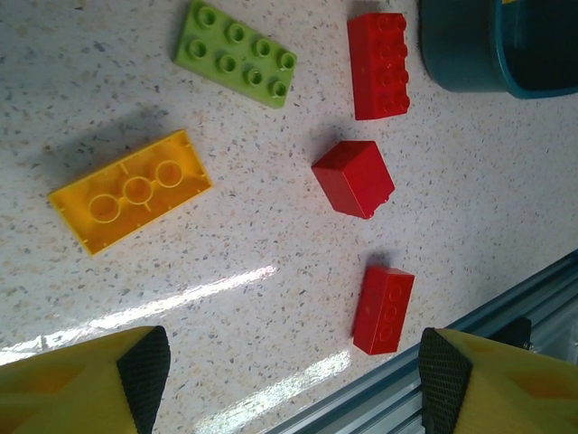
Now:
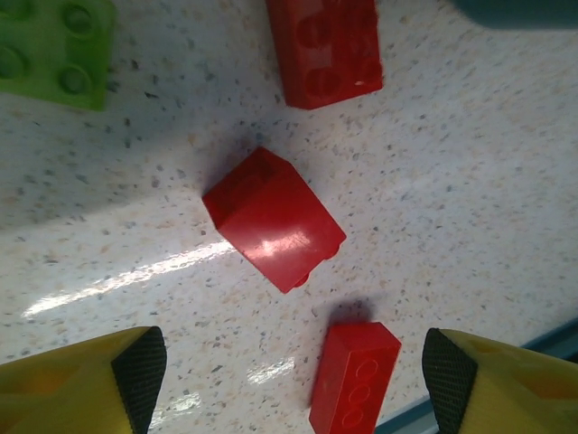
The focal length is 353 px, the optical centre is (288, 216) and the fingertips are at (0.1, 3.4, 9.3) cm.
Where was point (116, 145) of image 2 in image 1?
[276, 129]
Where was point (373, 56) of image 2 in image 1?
[406, 95]
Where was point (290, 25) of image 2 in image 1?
[370, 74]
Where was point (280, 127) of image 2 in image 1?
[351, 131]
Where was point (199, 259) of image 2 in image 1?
[304, 206]
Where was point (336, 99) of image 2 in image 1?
[388, 115]
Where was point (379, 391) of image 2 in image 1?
[401, 313]
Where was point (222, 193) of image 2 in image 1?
[329, 161]
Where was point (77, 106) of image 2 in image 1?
[266, 104]
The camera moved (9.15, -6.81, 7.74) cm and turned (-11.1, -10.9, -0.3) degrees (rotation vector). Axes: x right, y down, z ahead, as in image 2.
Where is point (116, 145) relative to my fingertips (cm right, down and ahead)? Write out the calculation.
Match in image 1: (276, 129)
Lens distortion: small
With the camera's turn undone = (276, 129) rotated by (11.1, 10.9, 0.3) degrees = (346, 50)
Parallax in x = 346 - 116 = 230 px
Pixels from centre = 346 - 288 = 58 px
Depth = (focal length · move right - pixels from centre · move ahead) / parallax = (353 · 9.15 - 58 · 7.74) / 230 = (3229.95 - 448.92) / 230 = 2781.03 / 230 = 12.1 cm
Right of the camera = (x - centre x) · depth / focal length = (116 - 288) · 12.1 / 353 = -5.9 cm
Down from the camera = (y - centre y) · depth / focal length = (145 - 216) · 12.1 / 353 = -2.4 cm
From the fingertips = (right, down, depth) - fingertips = (-5.9, -2.4, 12.1) - (0.1, 3.4, 9.3) = (-6.0, -5.8, 2.8) cm
Between the fingers? no
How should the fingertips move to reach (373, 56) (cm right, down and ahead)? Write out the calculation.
Match in image 1: (406, 95)
Lens distortion: small
With the camera's turn undone = (406, 95) rotated by (11.1, 10.9, 0.3) degrees = (505, -4)
Parallax in x = 505 - 373 = 132 px
Pixels from centre = 505 - 288 = 217 px
Depth = (focal length · move right - pixels from centre · move ahead) / parallax = (353 · 9.15 - 217 · 7.74) / 132 = (3229.95 - 1679.58) / 132 = 1550.37 / 132 = 11.7 cm
Right of the camera = (x - centre x) · depth / focal length = (373 - 288) · 11.7 / 353 = 2.8 cm
Down from the camera = (y - centre y) · depth / focal length = (56 - 216) · 11.7 / 353 = -5.3 cm
From the fingertips = (right, down, depth) - fingertips = (2.8, -5.3, 11.7) - (0.1, 3.4, 9.3) = (2.7, -8.7, 2.4) cm
Between the fingers? no
